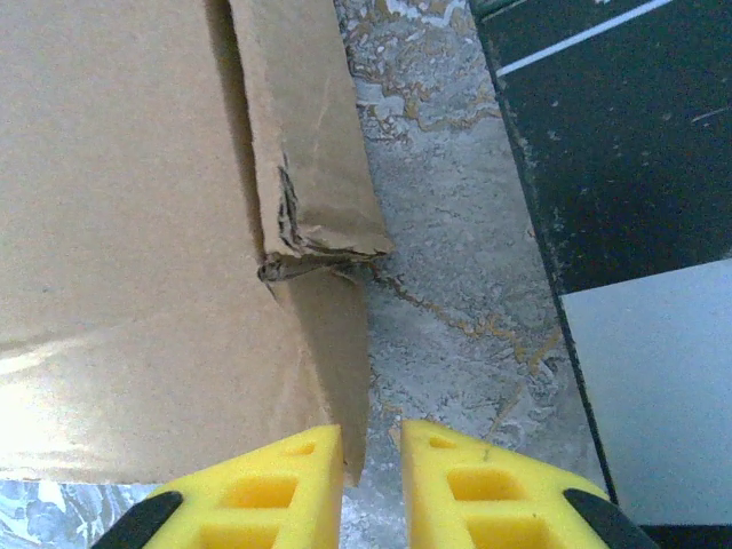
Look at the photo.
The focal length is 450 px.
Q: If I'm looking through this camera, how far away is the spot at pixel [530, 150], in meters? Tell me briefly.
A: The distance from the camera to the spot at pixel [530, 150] is 0.076 m.
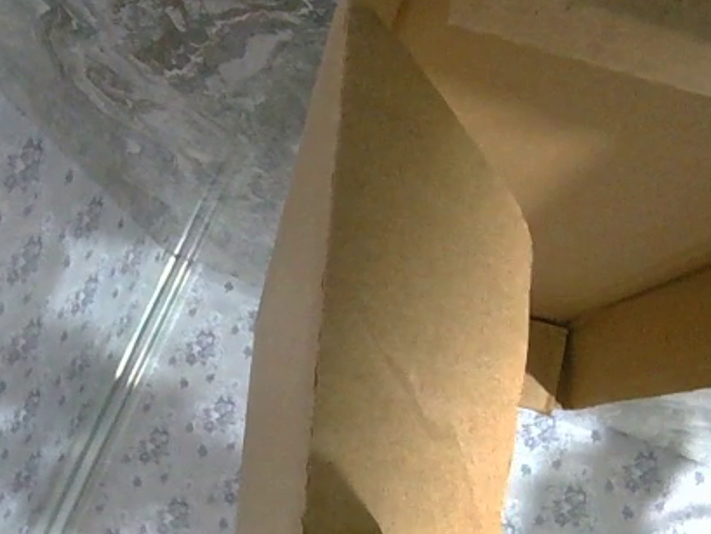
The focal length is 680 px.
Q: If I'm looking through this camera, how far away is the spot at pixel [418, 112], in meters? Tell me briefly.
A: The distance from the camera to the spot at pixel [418, 112] is 0.115 m.
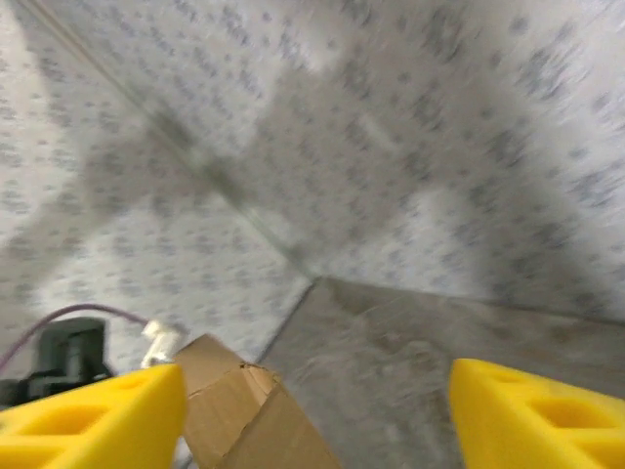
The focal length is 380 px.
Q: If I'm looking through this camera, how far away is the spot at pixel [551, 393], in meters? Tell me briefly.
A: The distance from the camera to the spot at pixel [551, 393] is 0.072 m.
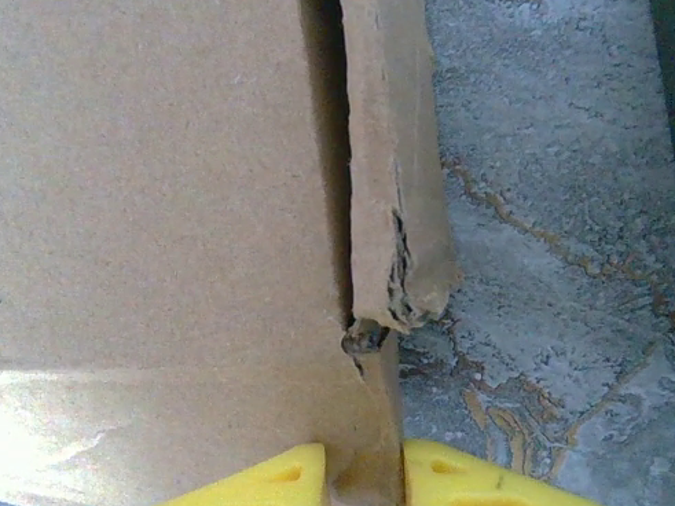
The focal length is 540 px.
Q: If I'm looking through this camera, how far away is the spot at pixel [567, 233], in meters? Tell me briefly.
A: The distance from the camera to the spot at pixel [567, 233] is 0.112 m.
